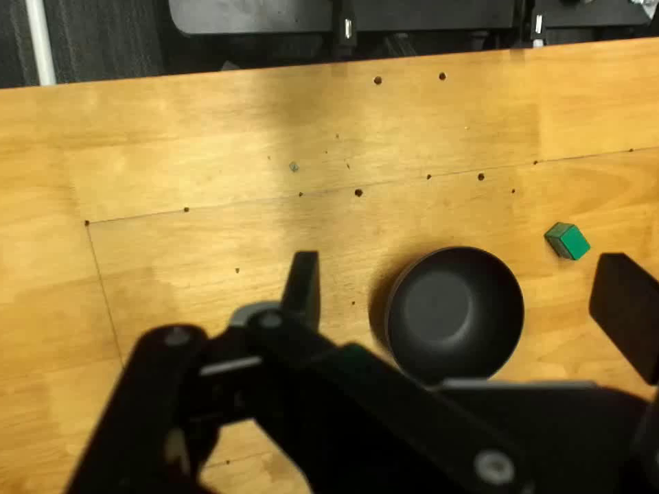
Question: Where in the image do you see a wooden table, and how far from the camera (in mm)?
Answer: 167,157, 567 millimeters

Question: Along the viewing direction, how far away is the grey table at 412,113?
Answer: no grey table in this image

